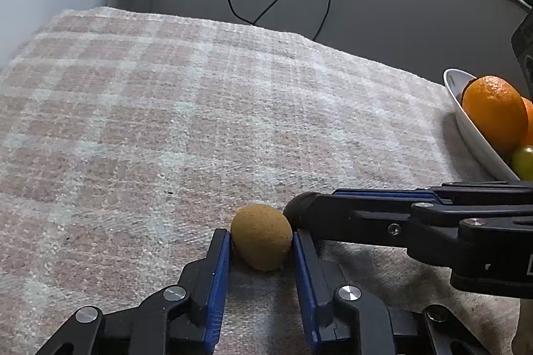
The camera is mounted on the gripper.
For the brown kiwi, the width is 25 mm.
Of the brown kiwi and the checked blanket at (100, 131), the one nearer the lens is the brown kiwi.
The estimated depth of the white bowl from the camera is 197 mm.
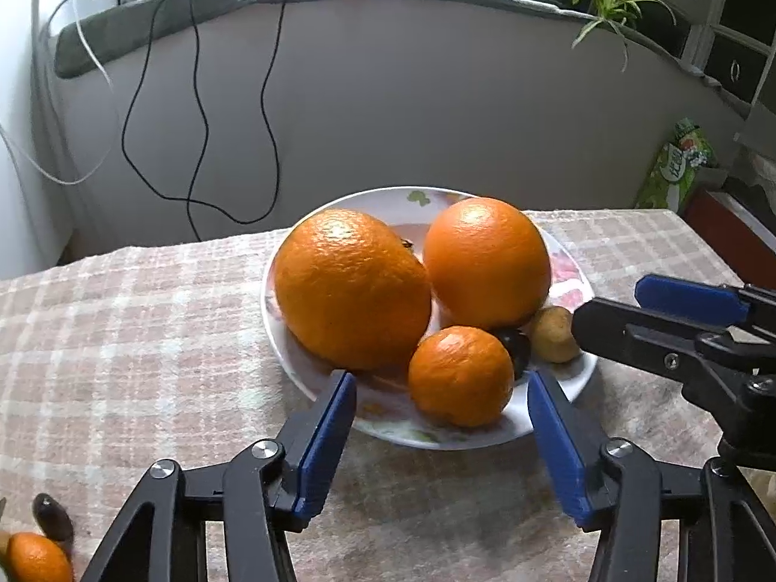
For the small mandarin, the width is 39 mm.
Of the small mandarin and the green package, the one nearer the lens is the small mandarin.
